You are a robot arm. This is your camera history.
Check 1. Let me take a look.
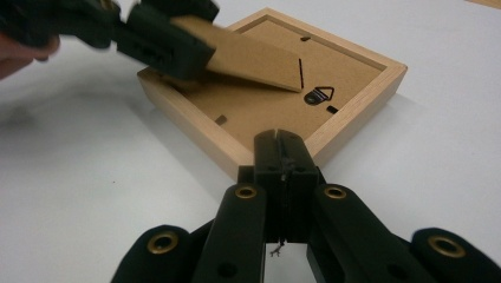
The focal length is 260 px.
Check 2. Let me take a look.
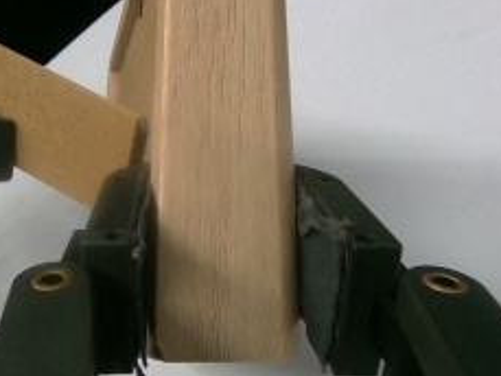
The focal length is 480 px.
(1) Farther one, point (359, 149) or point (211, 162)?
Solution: point (359, 149)
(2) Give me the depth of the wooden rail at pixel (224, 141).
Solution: about 9.1 cm
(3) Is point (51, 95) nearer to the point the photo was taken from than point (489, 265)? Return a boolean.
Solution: true
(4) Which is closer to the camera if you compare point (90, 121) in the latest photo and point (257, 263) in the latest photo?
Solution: point (257, 263) in the latest photo
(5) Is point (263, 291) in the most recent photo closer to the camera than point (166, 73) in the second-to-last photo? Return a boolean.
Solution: true
